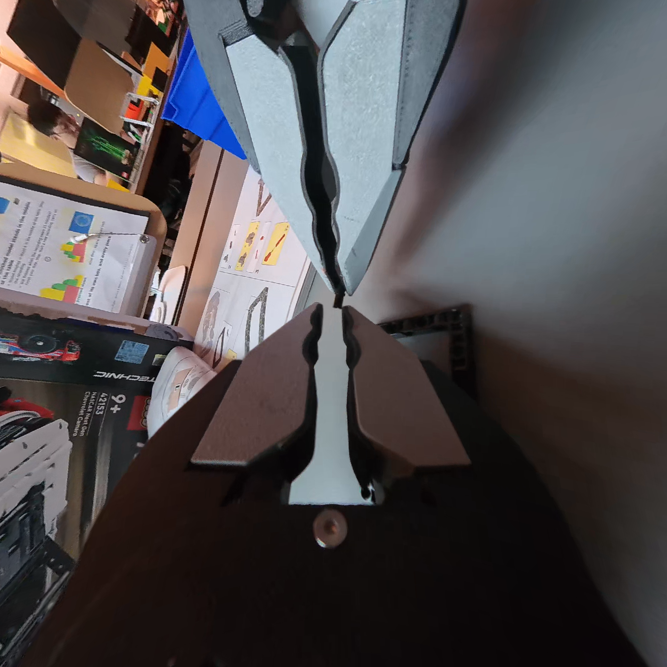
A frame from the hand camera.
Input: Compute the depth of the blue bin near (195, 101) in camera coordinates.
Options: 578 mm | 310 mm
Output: 310 mm
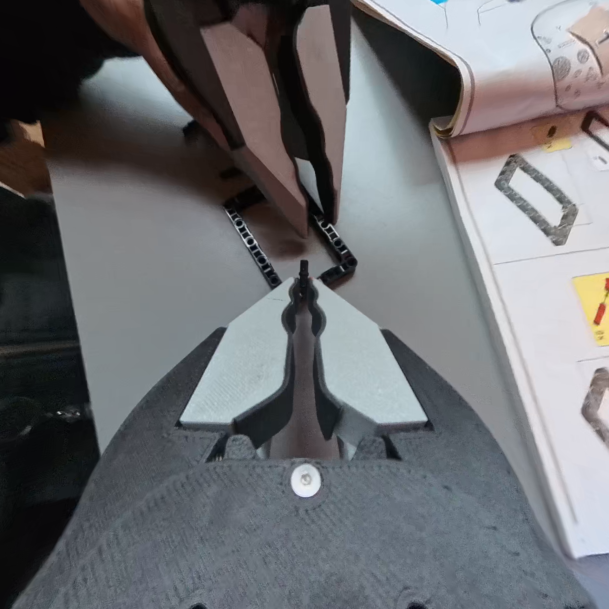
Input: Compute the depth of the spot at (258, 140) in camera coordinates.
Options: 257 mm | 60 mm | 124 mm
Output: 124 mm
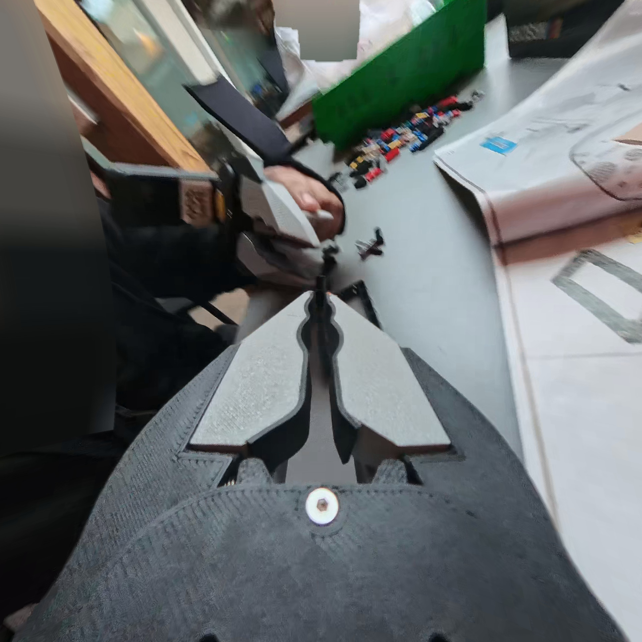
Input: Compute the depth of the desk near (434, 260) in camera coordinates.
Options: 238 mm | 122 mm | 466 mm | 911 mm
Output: 238 mm
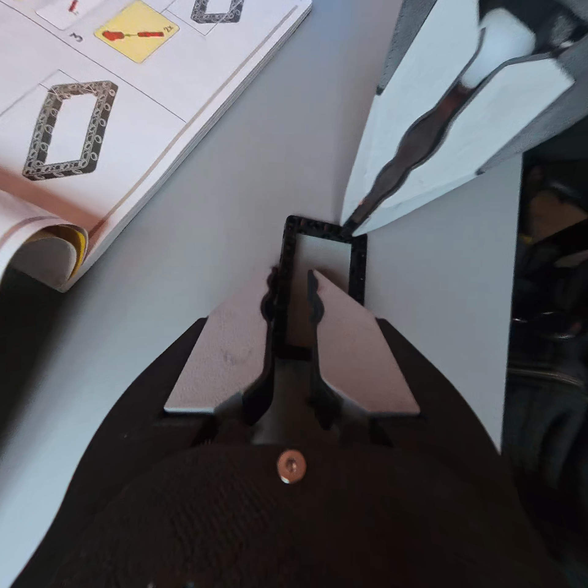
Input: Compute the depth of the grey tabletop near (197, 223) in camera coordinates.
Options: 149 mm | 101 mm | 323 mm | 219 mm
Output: 149 mm
